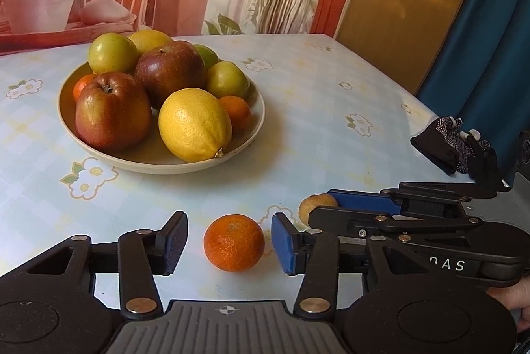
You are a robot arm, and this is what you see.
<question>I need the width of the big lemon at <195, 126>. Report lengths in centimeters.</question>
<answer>5.1</answer>
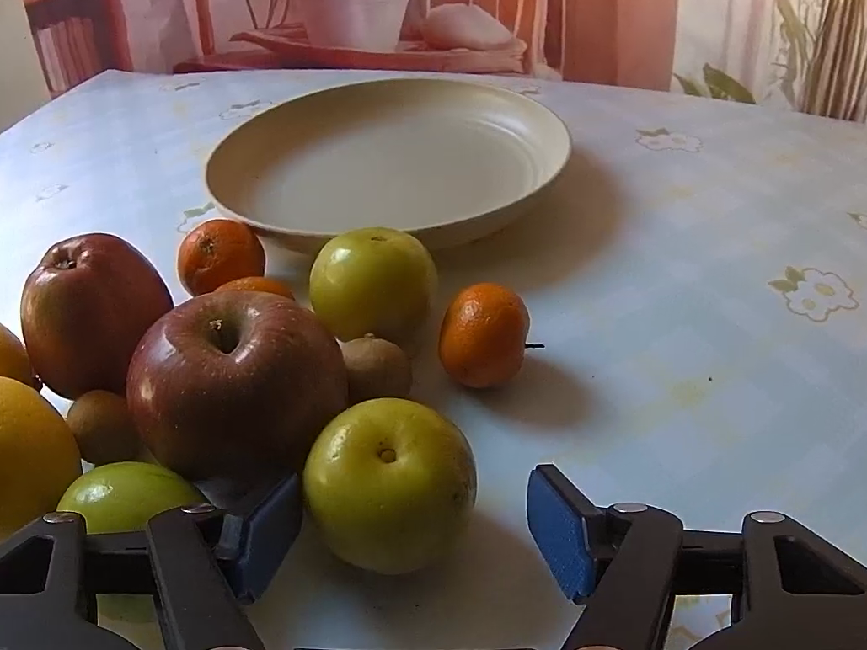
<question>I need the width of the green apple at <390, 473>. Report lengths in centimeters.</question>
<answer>3.6</answer>
